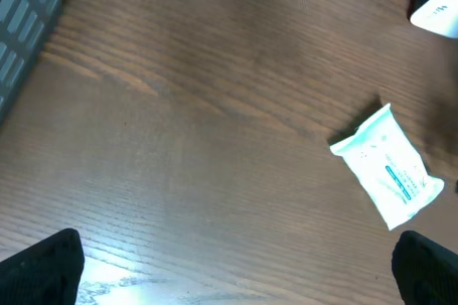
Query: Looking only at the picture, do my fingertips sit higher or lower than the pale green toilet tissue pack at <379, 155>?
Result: lower
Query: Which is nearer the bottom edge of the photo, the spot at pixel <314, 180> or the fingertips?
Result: the fingertips
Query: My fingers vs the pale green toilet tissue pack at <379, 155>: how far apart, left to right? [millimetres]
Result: 170 to the right
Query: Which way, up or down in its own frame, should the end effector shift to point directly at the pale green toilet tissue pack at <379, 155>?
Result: down
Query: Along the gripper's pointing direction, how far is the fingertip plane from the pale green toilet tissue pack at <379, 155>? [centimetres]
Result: 26.3
